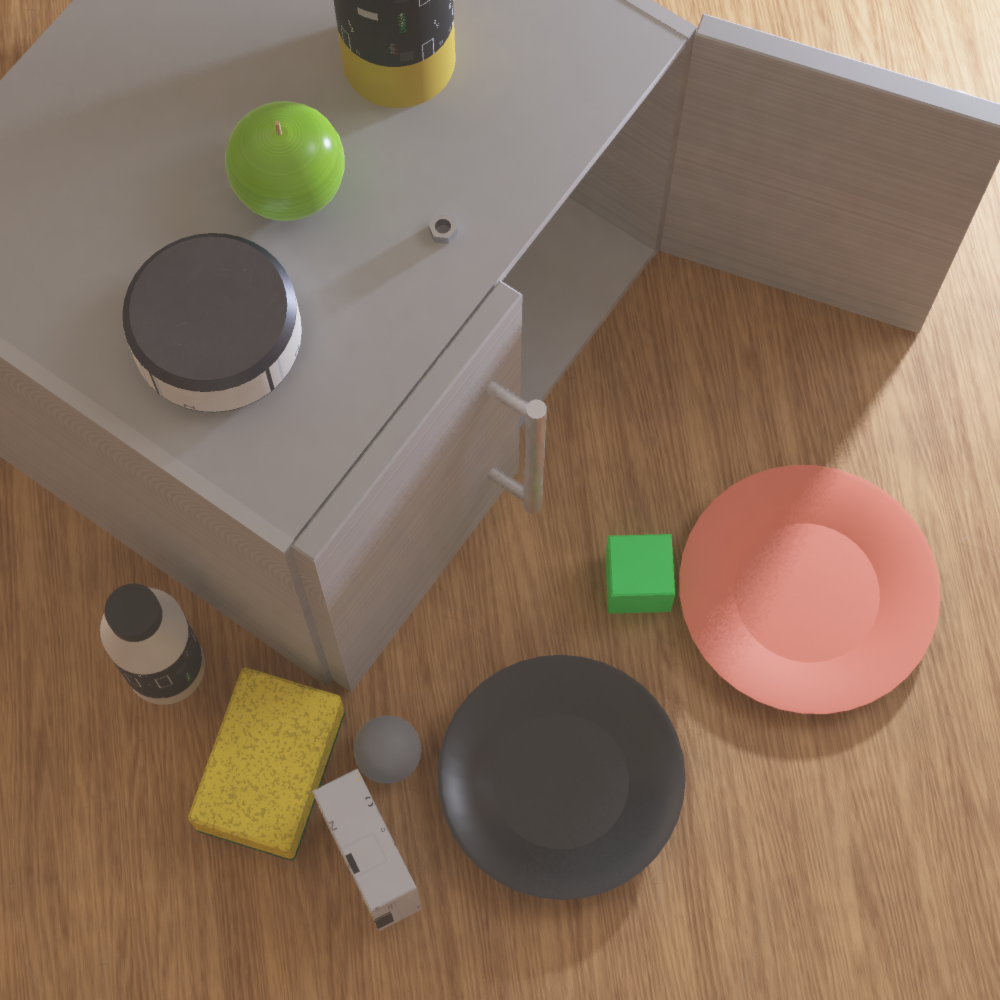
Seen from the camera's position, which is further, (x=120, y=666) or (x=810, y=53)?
(x=120, y=666)

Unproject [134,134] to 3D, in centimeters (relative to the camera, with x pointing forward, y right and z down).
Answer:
(105.8, -19.1, -19.1)

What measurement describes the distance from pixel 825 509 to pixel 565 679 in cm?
19.6

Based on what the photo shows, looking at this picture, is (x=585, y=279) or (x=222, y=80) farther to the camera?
(x=585, y=279)

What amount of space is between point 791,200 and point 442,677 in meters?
0.35

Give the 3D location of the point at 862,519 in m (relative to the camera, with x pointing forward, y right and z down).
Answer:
(1.248, 0.223, 0.012)

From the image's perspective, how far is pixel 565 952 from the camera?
1169 millimetres

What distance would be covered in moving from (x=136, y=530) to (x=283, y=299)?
9.97 inches

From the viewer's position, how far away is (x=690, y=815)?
1.20 meters

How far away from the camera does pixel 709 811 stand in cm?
119.7

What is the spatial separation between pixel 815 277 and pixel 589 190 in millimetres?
154

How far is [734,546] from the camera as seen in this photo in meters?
1.24

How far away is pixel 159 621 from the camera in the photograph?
1.12 metres

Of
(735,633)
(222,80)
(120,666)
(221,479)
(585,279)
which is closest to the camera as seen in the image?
(221,479)

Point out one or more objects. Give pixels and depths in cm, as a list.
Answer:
- sponge [267, 764]: 117.1 cm
- plate [809, 589]: 123.9 cm

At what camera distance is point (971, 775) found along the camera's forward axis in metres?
1.20

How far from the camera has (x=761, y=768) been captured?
47.46 inches

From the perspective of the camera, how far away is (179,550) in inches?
45.34
